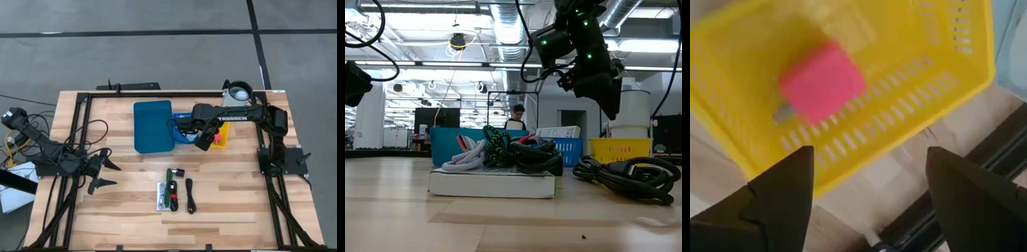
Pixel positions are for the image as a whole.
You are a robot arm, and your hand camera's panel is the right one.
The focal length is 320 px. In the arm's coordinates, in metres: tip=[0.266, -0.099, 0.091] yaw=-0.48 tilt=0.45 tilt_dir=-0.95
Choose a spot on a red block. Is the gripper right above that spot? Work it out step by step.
Red block: pixel (820, 85)
Spot straight below the gripper: (809, 74)
Offset right in the picture: about 0.005 m
Offset up in the picture: about -0.007 m
Picture right, in the arm's axes = (cos(yaw), sin(yaw)) = (cos(-0.48), sin(-0.48)) = (0.887, -0.462)
Picture up, in the arm's axes = (-sin(yaw), cos(yaw)) = (0.462, 0.887)
Move = offset right * picture right + offset up * picture up = 0.005 * (0.887, -0.462) + (-0.007) * (0.462, 0.887) = (0.001, -0.009) m
Target = tip + move = (0.266, -0.099) + (0.001, -0.009) = (0.267, -0.108) m
Distance to move = sqrt(0.001^2 + (-0.009)^2) = 0.009 m
Lined up (within 0.02 m)? 0.009 < 0.02, so yes
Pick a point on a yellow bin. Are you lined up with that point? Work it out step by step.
Yellow bin: pixel (888, 23)
Spot straight below the gripper: (809, 74)
Offset right in the picture: about 0.067 m
Offset up in the picture: about 0.008 m
Picture right, in the arm's axes = (cos(yaw), sin(yaw)) = (cos(-0.48), sin(-0.48)) = (0.887, -0.462)
Picture up, in the arm's axes = (-sin(yaw), cos(yaw)) = (0.462, 0.887)
Move = offset right * picture right + offset up * picture up = 0.067 * (0.887, -0.462) + 0.008 * (0.462, 0.887) = (0.063, -0.024) m
Target = tip + move = (0.266, -0.099) + (0.063, -0.024) = (0.329, -0.123) m
Distance to move = sqrt(0.063^2 + (-0.024)^2) = 0.067 m
Lined up (within 0.02 m)? 0.067 >= 0.02, so no
